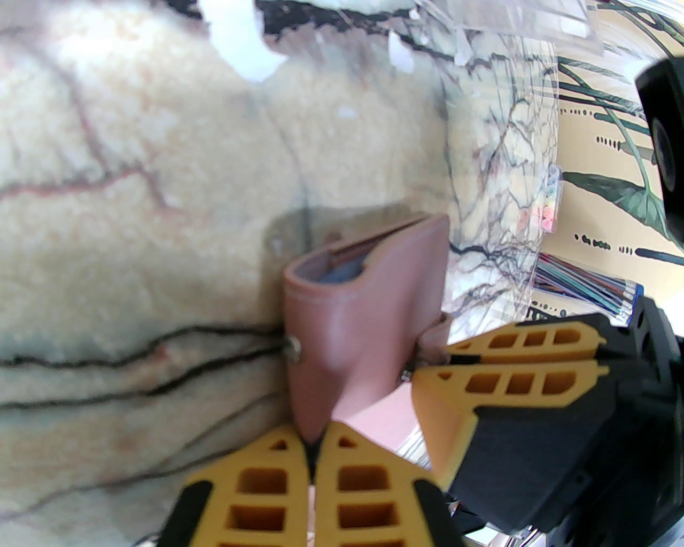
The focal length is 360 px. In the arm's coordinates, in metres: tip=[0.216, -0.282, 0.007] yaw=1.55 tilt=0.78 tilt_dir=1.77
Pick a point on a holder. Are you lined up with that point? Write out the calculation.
Holder: pixel (363, 320)
Going straight down, the gripper lands at: (284, 422)
Gap right in the image ~ 0.010 m
Gap up in the image ~ 0.035 m
Image right, in the arm's axes = (cos(yaw), sin(yaw)) = (cos(1.55), sin(1.55)) = (0.021, 1.000)
Image up, in the arm's axes = (-sin(yaw), cos(yaw)) = (-1.000, 0.021)
Move = gap right * image right + gap up * image up = 0.010 * (0.021, 1.000) + 0.035 * (-1.000, 0.021) = (-0.035, 0.011) m
Target = tip + move = (0.216, -0.282) + (-0.035, 0.011) = (0.181, -0.271) m
Length of the move = sqrt((-0.035)**2 + 0.011**2) = 0.037 m
Lined up (within 0.02 m)? 0.037 >= 0.02, so no
